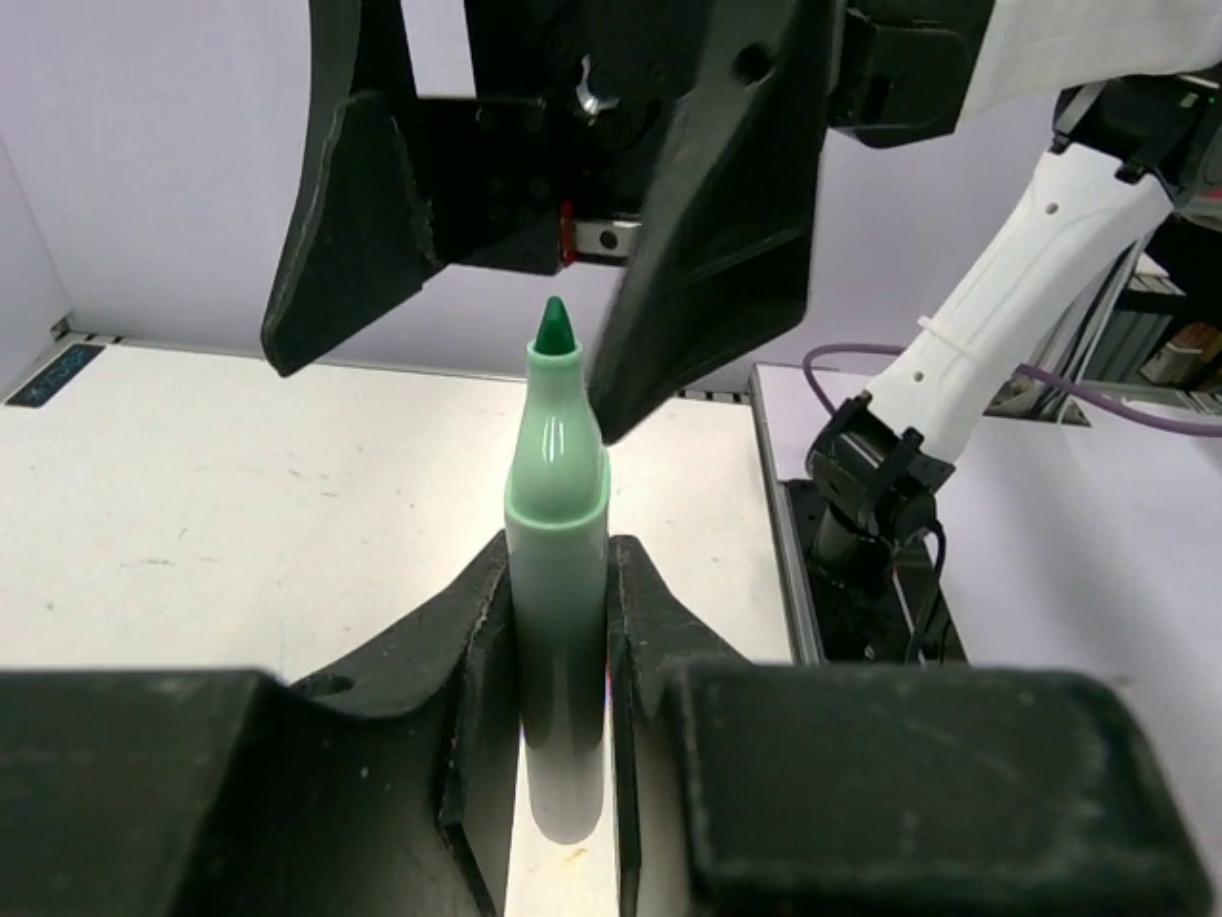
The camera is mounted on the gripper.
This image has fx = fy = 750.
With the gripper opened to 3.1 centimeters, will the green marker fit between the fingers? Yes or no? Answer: yes
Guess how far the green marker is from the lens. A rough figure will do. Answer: 10 centimeters
